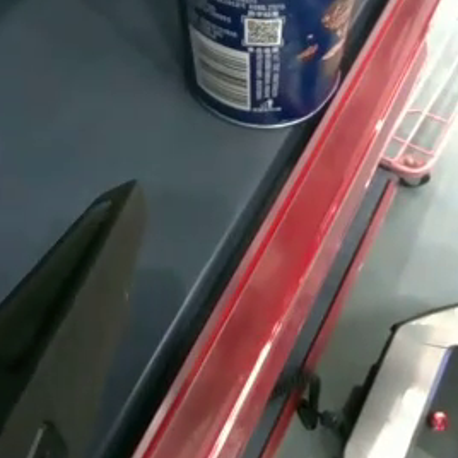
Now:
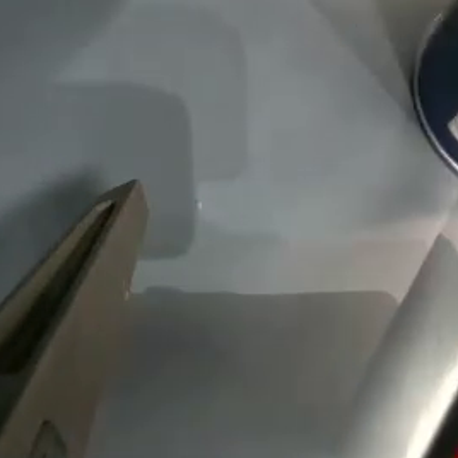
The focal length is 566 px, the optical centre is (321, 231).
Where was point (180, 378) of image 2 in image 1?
[53, 212]
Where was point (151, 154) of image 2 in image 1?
[34, 87]
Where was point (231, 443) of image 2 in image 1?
hidden
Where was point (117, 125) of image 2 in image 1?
[12, 73]
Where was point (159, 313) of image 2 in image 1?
[40, 176]
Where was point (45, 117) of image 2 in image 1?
out of view
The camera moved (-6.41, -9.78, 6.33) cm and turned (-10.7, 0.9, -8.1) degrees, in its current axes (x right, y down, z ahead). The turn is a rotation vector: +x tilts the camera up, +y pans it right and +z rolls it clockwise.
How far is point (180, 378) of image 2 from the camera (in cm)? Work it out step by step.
Same point in image 1: (53, 212)
Lens distortion: small
Corrected for the turn = (53, 212) rotated by (10.7, -0.9, 8.1) degrees = (47, 64)
Disparity in y = 64 − 378 = -314 px
Pixels from centre = 64 − 231 = -167 px
Depth = (focal length × move down − pixels from centre × move ahead) ÷ disparity = (566 × (-9.78) − (-167) × 6.33) ÷ (-314) = (-5535.48 − (-1057.11)) ÷ (-314) = -4478.37 ÷ (-314) = 14.3 cm
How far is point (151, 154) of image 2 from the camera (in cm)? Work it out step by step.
Same point in image 1: (34, 87)
Lens distortion: small
Corrected for the turn = (34, 87) rotated by (10.7, -0.9, 8.1) degrees = (33, -79)
Disparity in y = -79 − 154 = -233 px
Pixels from centre = -79 − 231 = -310 px
Depth = (focal length × move down − pixels from centre × move ahead) ÷ disparity = (566 × (-9.78) − (-310) × 6.33) ÷ (-233) = (-5535.48 − (-1962.3)) ÷ (-233) = -3573.18 ÷ (-233) = 15.3 cm
